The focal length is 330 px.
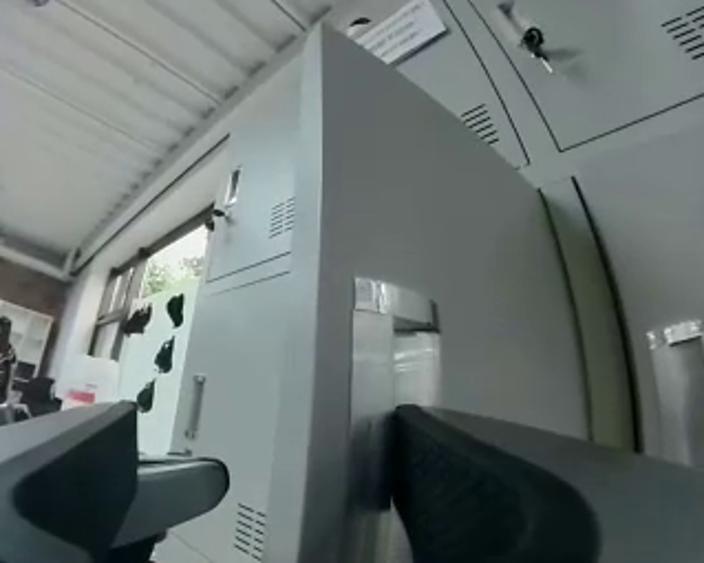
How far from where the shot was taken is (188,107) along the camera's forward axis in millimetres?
1779

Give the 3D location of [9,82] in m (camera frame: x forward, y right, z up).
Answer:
(1.203, -2.179, 1.307)

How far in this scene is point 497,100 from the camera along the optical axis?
34.9 centimetres

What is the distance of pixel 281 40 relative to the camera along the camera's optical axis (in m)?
1.48

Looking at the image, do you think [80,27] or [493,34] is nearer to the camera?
[493,34]

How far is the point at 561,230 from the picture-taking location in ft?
0.91

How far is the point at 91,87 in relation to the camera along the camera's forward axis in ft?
4.78

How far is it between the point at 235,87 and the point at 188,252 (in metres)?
1.33

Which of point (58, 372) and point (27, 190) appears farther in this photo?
point (58, 372)

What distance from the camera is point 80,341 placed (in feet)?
9.41

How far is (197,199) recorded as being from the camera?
225.1cm

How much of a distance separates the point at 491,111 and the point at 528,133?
0.06 meters

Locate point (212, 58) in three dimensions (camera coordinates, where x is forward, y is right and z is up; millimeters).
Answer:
(1492, -718, 1249)

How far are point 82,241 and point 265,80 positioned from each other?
351.1 cm

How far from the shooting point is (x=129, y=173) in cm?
227.8

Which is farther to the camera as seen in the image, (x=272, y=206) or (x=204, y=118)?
(x=204, y=118)

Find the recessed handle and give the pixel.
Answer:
(389, 418)

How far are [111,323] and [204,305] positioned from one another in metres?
3.22
